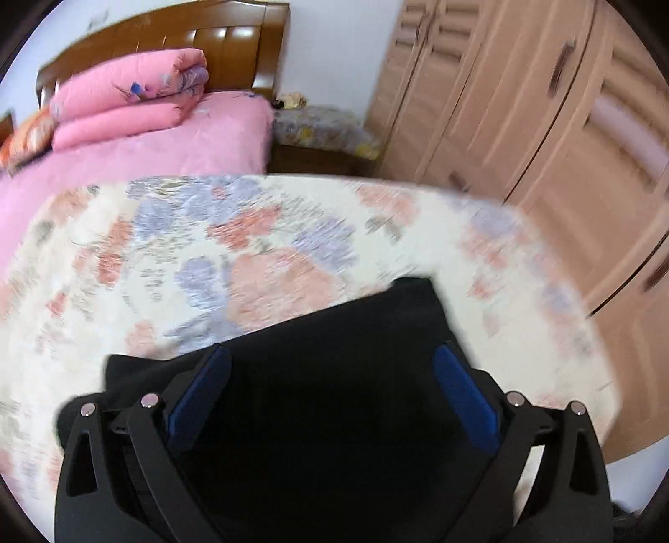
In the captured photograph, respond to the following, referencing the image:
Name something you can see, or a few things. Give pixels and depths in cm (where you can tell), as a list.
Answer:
- floral bedspread [208, 250]: 26.6 cm
- pink sheet [146, 158]: 53.9 cm
- folded pink quilt [134, 96]
- black pants [334, 417]: 13.6 cm
- wooden wardrobe [522, 104]: 46.3 cm
- wooden headboard [208, 37]

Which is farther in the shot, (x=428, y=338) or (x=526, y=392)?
(x=526, y=392)

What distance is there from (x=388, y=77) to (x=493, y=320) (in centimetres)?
146.3

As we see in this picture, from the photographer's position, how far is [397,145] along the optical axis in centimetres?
115.5

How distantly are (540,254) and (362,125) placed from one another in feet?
4.675

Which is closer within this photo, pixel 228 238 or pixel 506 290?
pixel 228 238

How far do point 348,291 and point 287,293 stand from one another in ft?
0.213

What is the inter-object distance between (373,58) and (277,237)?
5.149 ft

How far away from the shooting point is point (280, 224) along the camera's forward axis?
315 millimetres

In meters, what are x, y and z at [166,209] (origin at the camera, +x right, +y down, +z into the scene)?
(-0.229, -0.091, 0.290)

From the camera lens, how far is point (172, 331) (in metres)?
0.200

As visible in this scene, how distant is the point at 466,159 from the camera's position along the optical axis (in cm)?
73.9

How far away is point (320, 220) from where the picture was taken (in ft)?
1.105

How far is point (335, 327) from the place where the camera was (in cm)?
17.7

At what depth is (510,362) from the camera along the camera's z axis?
25.8 centimetres

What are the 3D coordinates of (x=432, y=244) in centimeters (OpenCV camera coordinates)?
(14.3, -4.6, 35.9)

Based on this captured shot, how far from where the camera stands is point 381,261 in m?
0.312

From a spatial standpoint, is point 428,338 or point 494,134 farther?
point 494,134
